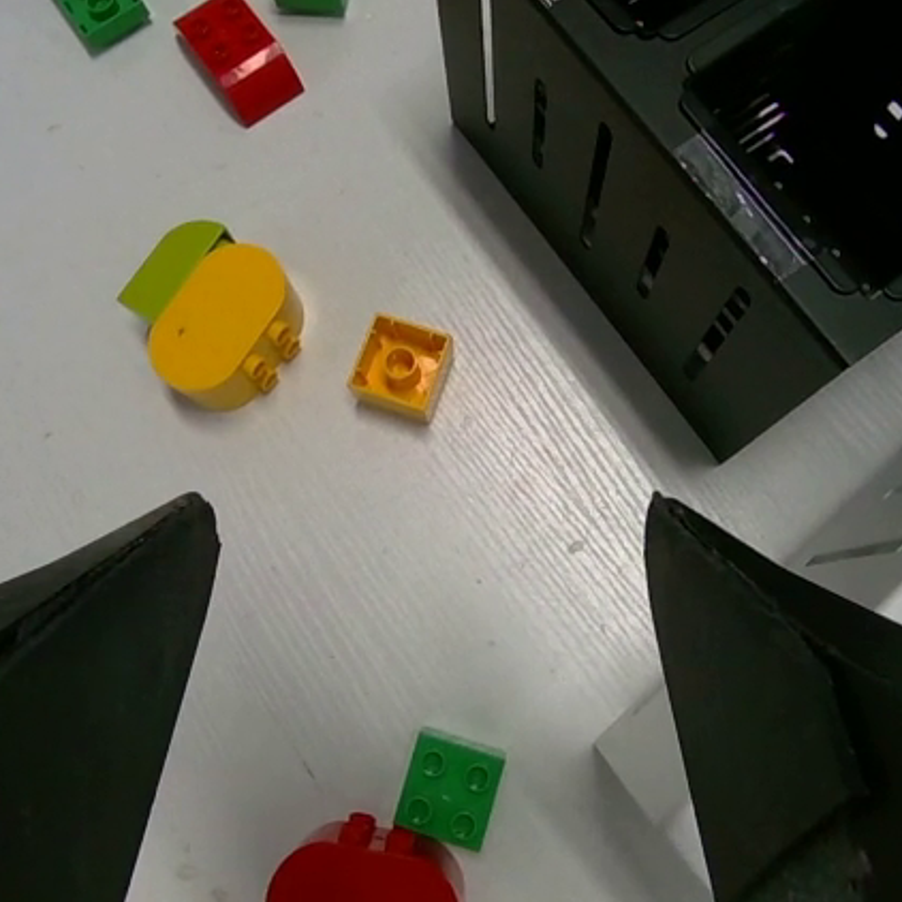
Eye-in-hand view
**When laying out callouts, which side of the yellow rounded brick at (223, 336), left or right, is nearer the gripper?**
right

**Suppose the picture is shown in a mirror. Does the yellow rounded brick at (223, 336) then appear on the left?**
no

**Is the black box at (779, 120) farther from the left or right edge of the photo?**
left

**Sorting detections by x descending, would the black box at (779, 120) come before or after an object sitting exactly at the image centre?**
before

